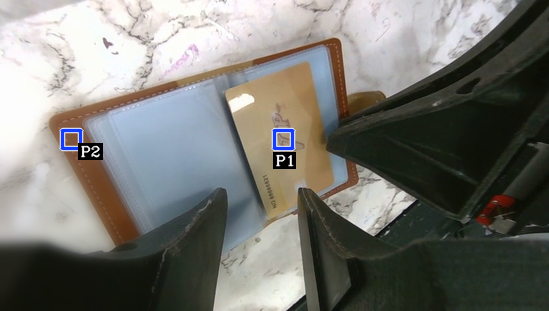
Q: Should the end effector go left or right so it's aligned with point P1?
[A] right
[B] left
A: [A]
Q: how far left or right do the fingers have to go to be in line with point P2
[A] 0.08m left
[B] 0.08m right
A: [A]
